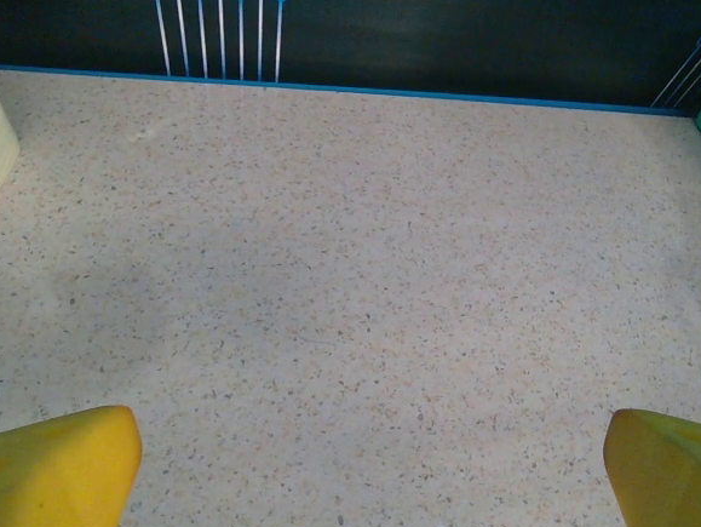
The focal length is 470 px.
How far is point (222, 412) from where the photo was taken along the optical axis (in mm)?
309

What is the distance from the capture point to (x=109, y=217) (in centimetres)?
37.4

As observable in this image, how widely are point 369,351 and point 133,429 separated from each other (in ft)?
0.86

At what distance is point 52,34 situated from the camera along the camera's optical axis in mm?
445

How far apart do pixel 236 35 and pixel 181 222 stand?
8.36 inches

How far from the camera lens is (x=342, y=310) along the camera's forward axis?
364mm

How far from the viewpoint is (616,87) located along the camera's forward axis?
589 mm

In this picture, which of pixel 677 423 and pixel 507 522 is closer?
pixel 677 423

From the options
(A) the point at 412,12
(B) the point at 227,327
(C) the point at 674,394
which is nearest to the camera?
(B) the point at 227,327

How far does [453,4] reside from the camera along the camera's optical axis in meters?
0.47

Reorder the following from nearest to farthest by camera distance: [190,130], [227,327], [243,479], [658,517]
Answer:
[658,517] → [243,479] → [227,327] → [190,130]

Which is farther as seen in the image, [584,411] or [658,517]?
[584,411]

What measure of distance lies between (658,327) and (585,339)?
0.258 feet

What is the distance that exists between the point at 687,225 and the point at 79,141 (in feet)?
1.97

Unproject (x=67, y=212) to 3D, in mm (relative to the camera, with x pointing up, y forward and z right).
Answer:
(39, 369, -220)

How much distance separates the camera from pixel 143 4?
1.415 ft

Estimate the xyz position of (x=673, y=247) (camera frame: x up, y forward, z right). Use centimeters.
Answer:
(1.6, 46.6, 32.9)

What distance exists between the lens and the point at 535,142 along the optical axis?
20.41 inches

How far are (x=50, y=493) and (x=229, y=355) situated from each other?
0.26 m

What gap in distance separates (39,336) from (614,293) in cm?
45.9

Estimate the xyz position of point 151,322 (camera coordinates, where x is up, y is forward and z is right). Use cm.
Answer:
(-4.2, 33.3, -13.9)

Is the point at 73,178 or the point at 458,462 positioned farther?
the point at 73,178

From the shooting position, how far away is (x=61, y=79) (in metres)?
0.45
